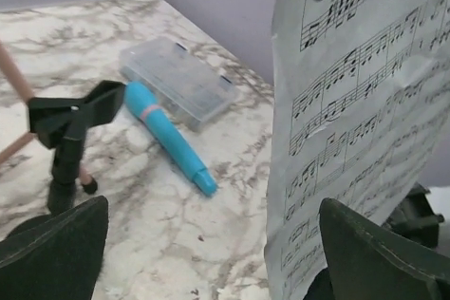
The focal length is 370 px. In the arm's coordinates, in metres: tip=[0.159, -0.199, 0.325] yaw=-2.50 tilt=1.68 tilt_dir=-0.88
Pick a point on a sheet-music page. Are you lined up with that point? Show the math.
Sheet-music page: at (380, 46)
Spot straight below the gripper: below the image
Offset right in the image ≈ 0.049 m
Offset up in the image ≈ 0.052 m
Image right, in the arm's axes = (cos(yaw), sin(yaw)) = (cos(-2.50), sin(-2.50)) = (-0.801, -0.598)
Image up, in the arm's axes = (-sin(yaw), cos(yaw)) = (0.598, -0.801)
Move = offset right · image right + offset up · image up = 0.049 · (-0.801, -0.598) + 0.052 · (0.598, -0.801) = (-0.008, -0.071) m
Target = tip + move = (0.159, -0.199) + (-0.008, -0.071) = (0.151, -0.270) m
Distance to move = √((-0.008)² + (-0.071)²) = 0.071 m
Lined up (within 0.02 m)? 0.071 ≥ 0.02, so no
